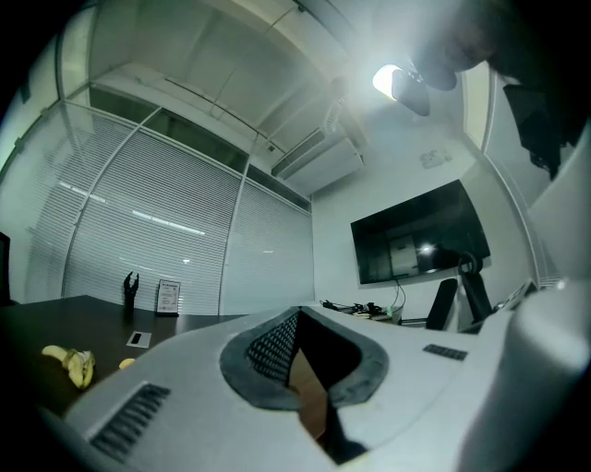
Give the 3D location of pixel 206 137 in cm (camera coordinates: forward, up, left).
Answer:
(123.2, 114.7, 106.2)

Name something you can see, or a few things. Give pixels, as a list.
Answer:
- peel [71,361]

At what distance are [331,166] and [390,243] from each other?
1.26 m

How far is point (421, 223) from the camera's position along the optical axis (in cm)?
101.6

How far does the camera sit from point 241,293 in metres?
1.18

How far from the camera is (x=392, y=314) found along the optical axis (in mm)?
880

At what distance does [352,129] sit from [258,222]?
6.252ft

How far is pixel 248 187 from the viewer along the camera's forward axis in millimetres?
1549

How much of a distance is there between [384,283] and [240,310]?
1471 mm

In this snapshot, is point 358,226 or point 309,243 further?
point 309,243

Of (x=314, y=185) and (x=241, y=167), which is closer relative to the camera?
(x=241, y=167)

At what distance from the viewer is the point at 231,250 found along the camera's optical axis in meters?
1.23

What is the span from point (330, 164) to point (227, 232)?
154.4 centimetres

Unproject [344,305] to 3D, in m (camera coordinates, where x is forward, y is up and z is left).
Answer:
(1.542, -0.835, -0.560)

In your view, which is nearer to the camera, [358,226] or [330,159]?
[358,226]

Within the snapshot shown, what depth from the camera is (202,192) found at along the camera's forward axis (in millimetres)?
1128

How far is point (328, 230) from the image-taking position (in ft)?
6.77

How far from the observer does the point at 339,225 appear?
6.417 feet
